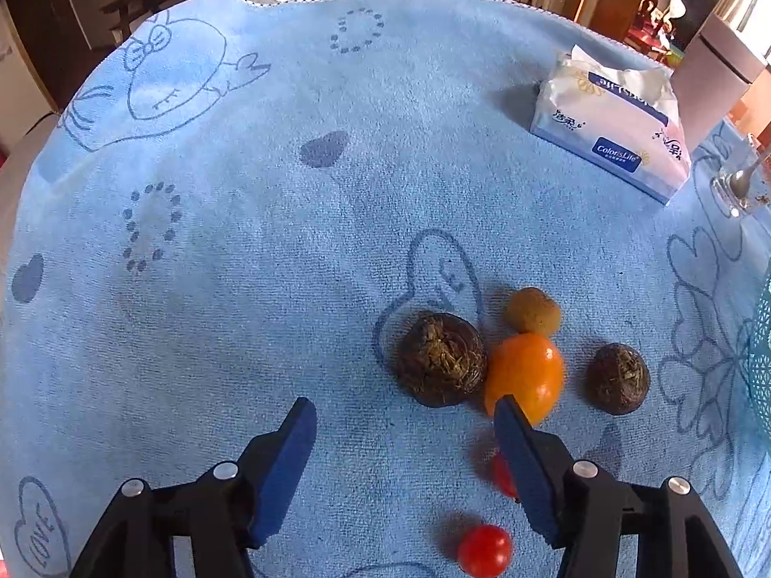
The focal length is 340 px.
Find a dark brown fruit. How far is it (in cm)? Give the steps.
Pixel: (441, 360)
Edges: (406, 331), (477, 390)
Size in the image = sqrt((477 - 406)**2 + (390 - 331)**2) = 92 px
Physical size ~ 4.1 cm
Distance = focal length * physical size / size in the image = 340 * 4.1 / 92 = 15.2 cm
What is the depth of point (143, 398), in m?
0.14
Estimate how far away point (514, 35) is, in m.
0.25
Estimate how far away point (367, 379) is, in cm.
16.0
